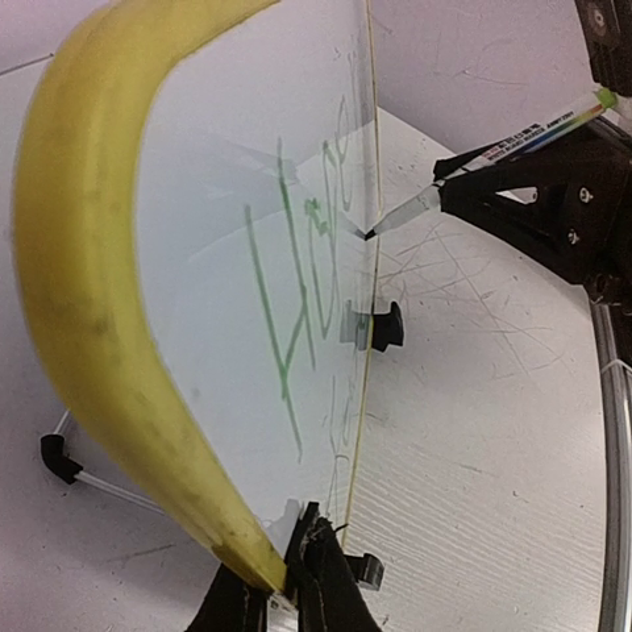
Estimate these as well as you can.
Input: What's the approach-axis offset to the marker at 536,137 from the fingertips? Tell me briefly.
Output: That'd be 0.124m.
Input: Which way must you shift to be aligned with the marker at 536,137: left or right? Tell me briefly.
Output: From what I can see, right.
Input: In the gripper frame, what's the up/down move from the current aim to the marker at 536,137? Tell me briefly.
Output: Approximately 0.083m up.
